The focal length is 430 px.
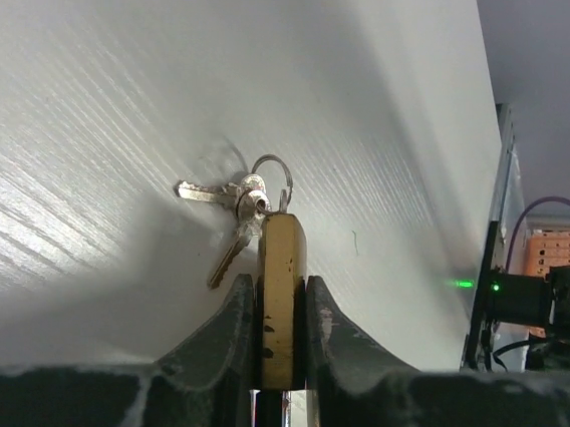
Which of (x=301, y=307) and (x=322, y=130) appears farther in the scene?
(x=322, y=130)

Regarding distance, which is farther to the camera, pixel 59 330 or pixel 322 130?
pixel 322 130

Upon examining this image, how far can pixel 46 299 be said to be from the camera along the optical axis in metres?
0.110

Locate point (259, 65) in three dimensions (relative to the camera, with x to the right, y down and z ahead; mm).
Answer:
(-10, -60, 177)

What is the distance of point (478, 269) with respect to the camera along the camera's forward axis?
20.89 inches

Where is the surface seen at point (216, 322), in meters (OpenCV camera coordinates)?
(-0.016, 0.025, 0.099)

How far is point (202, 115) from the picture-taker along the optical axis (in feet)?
0.501

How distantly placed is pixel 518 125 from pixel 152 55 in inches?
28.32

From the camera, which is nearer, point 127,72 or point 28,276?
point 28,276

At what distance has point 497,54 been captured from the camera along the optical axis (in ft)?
2.033

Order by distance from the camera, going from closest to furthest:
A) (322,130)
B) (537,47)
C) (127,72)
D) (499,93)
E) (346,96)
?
(127,72)
(322,130)
(346,96)
(537,47)
(499,93)

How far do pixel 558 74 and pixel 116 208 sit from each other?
2.241ft

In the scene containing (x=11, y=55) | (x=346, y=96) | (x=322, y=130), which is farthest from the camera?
(x=346, y=96)

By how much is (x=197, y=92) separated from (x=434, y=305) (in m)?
0.313

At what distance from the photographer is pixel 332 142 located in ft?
0.743

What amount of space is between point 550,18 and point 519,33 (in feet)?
0.127

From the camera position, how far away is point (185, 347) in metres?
0.085

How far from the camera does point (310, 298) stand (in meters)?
0.116

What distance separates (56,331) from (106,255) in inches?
0.94

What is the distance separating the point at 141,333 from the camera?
13.4 centimetres

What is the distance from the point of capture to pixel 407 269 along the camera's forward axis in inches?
12.85

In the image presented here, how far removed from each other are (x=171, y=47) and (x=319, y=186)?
0.335ft

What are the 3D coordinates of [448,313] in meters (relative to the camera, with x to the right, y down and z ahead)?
(0.162, 0.099, 0.426)
